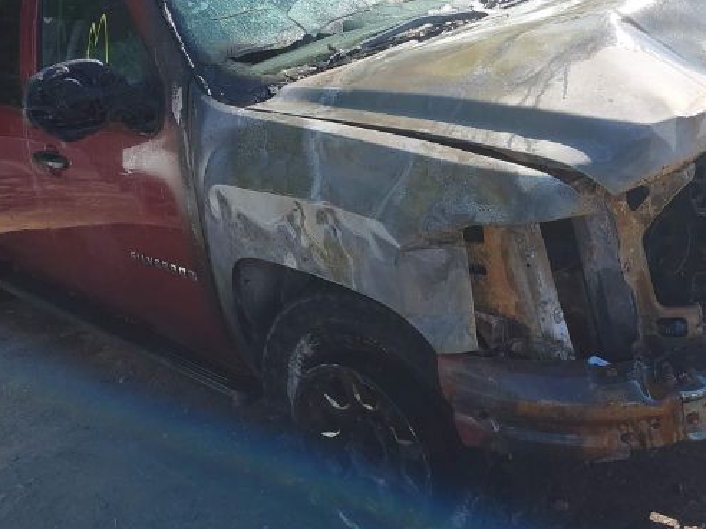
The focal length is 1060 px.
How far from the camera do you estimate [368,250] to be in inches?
113

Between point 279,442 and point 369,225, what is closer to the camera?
point 369,225

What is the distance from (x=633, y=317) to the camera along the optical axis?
2692mm

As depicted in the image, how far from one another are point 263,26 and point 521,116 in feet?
4.29

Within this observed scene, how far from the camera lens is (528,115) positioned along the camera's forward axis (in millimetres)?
2641

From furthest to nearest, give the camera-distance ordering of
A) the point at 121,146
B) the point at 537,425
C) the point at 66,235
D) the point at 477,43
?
the point at 66,235 → the point at 121,146 → the point at 477,43 → the point at 537,425

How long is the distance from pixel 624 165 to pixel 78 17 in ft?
8.08

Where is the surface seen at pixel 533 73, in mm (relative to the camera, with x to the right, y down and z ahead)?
(483, -512, 2802)

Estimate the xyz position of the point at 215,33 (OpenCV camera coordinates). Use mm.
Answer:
(-466, -786, 3577)

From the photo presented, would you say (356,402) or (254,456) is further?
(254,456)

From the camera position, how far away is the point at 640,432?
2.57 m

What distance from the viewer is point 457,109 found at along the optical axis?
2798 mm

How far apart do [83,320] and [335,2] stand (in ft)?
6.07

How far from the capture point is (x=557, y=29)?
305 centimetres

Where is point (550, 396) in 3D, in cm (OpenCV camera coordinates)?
(49, 32, 261)

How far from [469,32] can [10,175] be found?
2.32 metres

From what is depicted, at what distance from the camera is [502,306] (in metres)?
2.75

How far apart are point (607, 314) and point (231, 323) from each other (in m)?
1.43

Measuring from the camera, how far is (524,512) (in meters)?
3.12

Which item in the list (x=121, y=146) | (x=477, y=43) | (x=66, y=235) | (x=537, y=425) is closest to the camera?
(x=537, y=425)

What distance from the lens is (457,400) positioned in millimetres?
2773

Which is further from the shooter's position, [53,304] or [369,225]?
[53,304]

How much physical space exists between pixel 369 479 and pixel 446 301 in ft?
2.58
